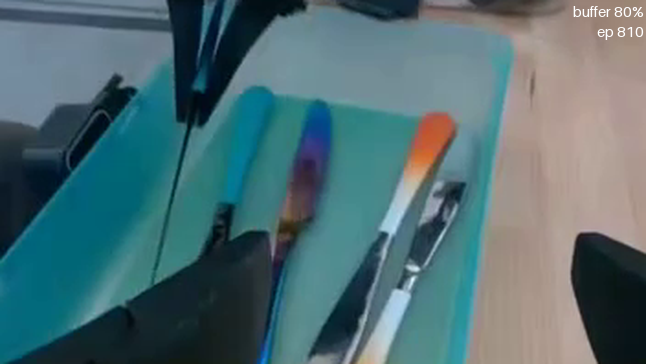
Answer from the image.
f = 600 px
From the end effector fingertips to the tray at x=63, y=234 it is 241mm.
